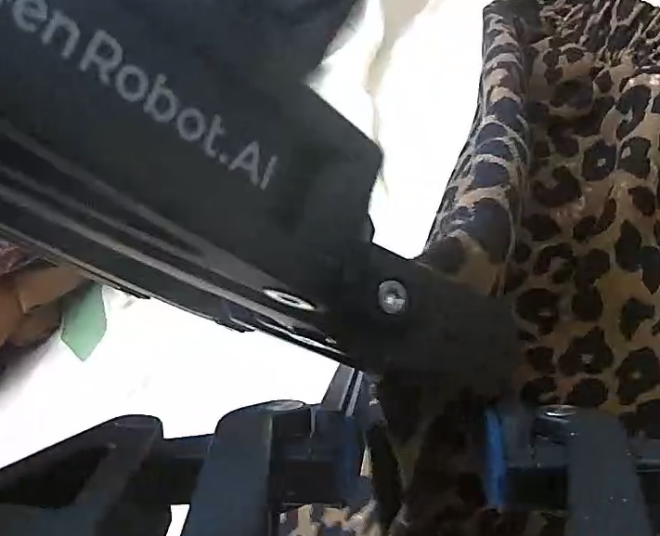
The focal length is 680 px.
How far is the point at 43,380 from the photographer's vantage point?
17.69 inches

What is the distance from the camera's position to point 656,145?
10.93 inches

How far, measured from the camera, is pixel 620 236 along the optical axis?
270 millimetres

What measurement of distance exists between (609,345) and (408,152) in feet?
0.621

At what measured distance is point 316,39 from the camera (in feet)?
1.591

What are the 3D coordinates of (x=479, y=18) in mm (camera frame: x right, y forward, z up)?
(105, 465, 179)

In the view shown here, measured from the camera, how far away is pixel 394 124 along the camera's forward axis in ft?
1.403

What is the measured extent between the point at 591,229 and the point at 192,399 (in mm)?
226

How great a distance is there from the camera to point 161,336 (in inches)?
16.19

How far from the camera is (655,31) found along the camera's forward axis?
32.1 cm

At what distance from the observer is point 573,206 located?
0.302 m

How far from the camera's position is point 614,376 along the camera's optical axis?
0.244 meters

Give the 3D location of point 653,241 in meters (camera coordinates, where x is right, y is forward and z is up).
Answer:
(0.137, 0.271, 0.010)

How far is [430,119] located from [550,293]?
172 mm

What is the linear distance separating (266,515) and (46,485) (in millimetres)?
30

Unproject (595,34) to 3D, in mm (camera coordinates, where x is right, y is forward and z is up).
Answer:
(146, 348, 129)
